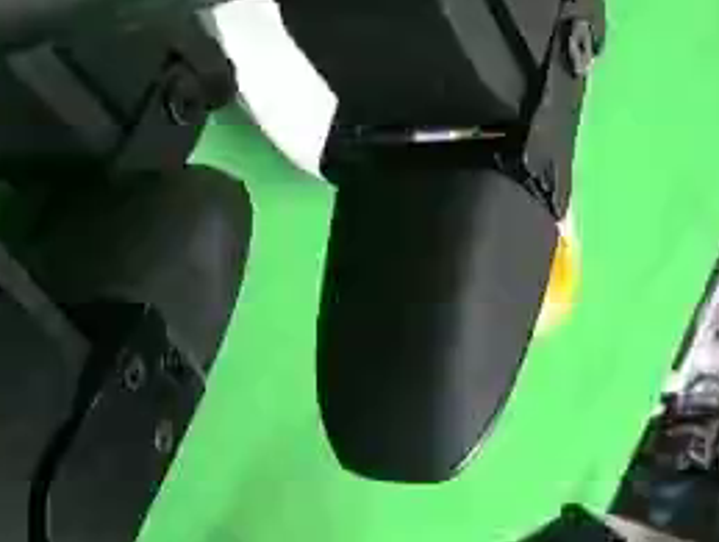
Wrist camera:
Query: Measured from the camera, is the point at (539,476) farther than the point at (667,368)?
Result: no
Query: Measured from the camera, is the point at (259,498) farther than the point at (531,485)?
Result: no
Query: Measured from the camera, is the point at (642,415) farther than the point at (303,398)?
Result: yes
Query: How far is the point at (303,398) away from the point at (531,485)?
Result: The estimated distance from the point at (531,485) to the point at (303,398) is 23.8 centimetres.
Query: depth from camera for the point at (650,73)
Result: From the look of it, the point at (650,73) is 64.6 centimetres from the camera.
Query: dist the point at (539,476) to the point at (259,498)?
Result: Measured point to point, the point at (539,476) and the point at (259,498) are 25.4 centimetres apart.
